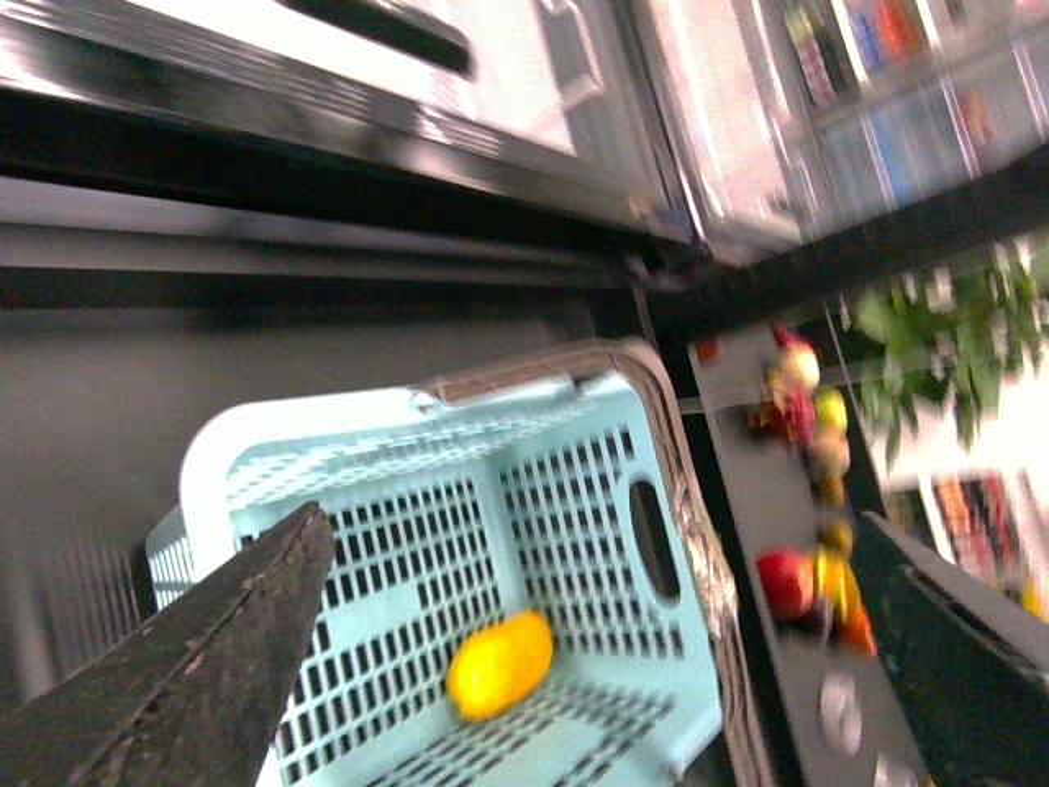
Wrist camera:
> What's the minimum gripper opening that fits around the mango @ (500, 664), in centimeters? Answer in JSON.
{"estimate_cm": 6.4}
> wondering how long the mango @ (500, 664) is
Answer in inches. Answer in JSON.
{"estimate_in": 4.1}
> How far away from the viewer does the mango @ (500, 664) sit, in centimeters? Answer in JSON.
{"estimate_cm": 53.3}
